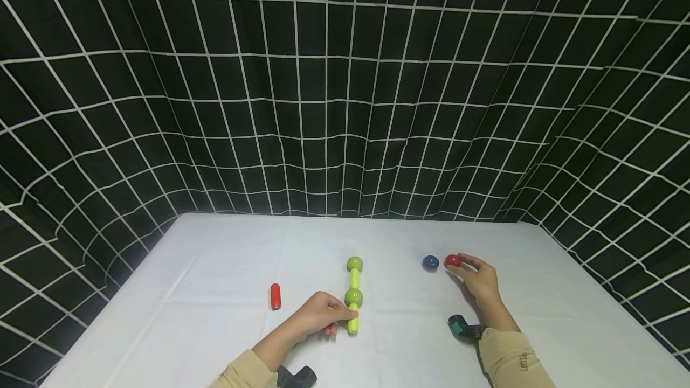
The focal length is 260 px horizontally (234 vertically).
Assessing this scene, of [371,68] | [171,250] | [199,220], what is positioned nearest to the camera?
[371,68]

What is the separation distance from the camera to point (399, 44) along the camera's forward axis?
0.45 metres

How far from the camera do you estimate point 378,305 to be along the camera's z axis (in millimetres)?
496

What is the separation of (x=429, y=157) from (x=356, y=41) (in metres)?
0.32

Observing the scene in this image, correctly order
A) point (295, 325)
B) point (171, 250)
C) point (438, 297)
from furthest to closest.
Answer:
point (171, 250) → point (438, 297) → point (295, 325)

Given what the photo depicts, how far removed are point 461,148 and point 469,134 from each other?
3.7 centimetres

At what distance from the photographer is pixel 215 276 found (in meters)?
0.52

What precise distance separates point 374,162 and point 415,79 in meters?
0.21

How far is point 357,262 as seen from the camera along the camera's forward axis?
0.55 m

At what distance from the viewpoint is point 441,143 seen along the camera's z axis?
589mm

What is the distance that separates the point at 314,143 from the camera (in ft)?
1.88

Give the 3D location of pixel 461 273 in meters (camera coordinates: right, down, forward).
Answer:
(0.250, 0.182, 0.527)

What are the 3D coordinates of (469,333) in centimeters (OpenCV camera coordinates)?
(22.0, 26.2, 43.4)

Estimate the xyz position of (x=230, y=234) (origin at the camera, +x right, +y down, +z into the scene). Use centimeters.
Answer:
(-26.3, 11.0, 62.0)

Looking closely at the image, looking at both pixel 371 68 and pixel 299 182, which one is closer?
pixel 371 68

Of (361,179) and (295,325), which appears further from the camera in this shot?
(361,179)

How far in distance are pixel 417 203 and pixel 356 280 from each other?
0.30 meters

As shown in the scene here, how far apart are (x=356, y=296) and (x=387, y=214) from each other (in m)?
0.31

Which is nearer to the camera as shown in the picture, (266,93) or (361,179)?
(266,93)

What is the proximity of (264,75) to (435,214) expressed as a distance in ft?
1.90

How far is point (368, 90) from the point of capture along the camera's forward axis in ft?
1.62

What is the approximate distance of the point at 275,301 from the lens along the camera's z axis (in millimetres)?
478

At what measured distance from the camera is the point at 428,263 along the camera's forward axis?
56.6cm
